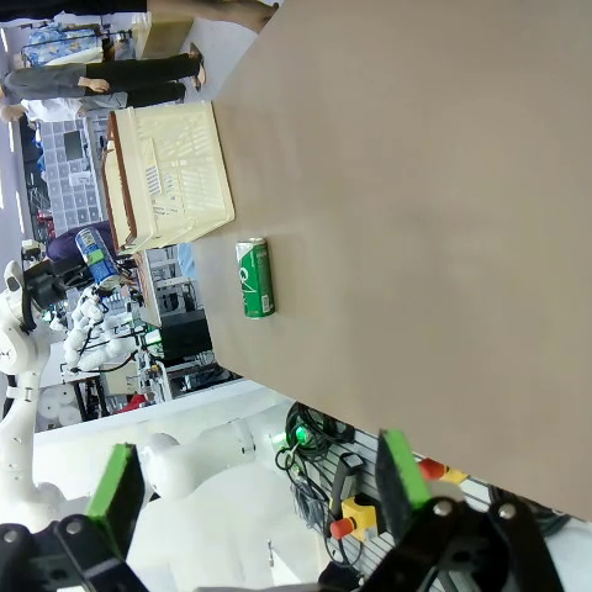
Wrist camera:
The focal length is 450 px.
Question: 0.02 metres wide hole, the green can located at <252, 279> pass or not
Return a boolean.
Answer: false

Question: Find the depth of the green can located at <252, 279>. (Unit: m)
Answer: 0.727 metres, roughly.

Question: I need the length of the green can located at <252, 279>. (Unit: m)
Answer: I'd say 0.131 metres.

